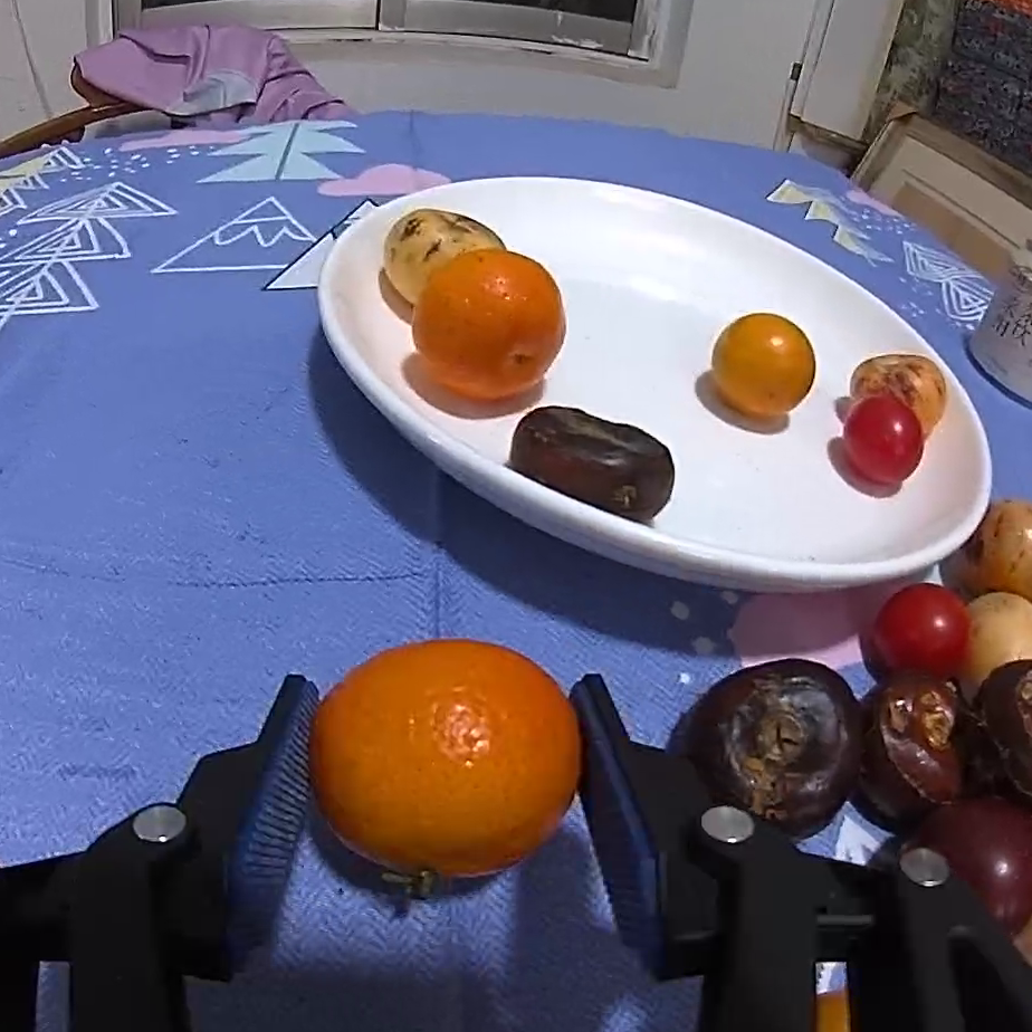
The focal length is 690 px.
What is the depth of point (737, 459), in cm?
21.6
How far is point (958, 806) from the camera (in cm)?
11.2
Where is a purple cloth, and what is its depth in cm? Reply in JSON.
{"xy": [204, 68], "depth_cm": 80.8}
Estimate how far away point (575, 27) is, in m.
1.15
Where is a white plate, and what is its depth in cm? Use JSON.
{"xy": [652, 279], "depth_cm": 29.8}
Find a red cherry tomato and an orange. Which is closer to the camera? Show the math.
Red cherry tomato: at (882, 436), depth ≈ 19.5 cm
Orange: at (445, 749), depth ≈ 9.5 cm
Depths: 9.5 < 19.5
Closer: orange
